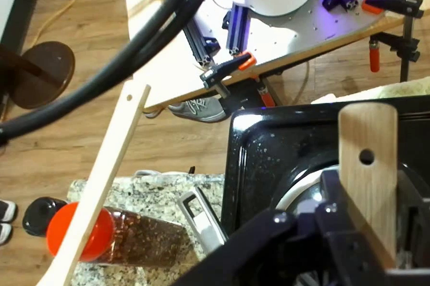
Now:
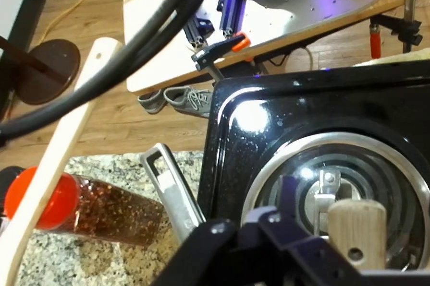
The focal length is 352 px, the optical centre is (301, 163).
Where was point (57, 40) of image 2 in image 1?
[50, 42]
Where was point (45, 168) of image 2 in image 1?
[84, 206]
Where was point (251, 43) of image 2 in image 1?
[257, 62]
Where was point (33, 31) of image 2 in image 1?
[26, 33]
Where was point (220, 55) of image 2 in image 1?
[227, 74]
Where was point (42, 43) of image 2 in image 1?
[35, 46]
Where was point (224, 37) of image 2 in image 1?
[230, 56]
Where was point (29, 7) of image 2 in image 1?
[20, 9]
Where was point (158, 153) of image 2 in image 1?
[193, 196]
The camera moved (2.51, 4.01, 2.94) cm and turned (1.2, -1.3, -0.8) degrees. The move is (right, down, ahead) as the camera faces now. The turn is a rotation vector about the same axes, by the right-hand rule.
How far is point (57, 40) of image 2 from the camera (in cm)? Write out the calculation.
Same point in image 1: (50, 42)
Lens distortion: small
Without the rotation = (50, 42) rotated by (-1.2, 1.3, 0.8) degrees = (65, 49)
Parallax in y = 49 - 40 = 9 px, too small to triangulate
Depth ≈ 183.3 cm
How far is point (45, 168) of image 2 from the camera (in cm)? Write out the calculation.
Same point in image 1: (84, 206)
Lens distortion: small
Without the rotation = (84, 206) rotated by (-1.2, 1.3, 0.8) degrees = (94, 210)
Parallax in x = 94 - 45 = 49 px
Pixels from centre = 94 - 301 = -207 px
Depth = (focal length * move right - pixels from centre * move ahead) / parallax = (352 * 2.51 - (-207) * 2.94) / 49 = (883.52 - (-608.58)) / 49 = 1492.1 / 49 = 30.5 cm
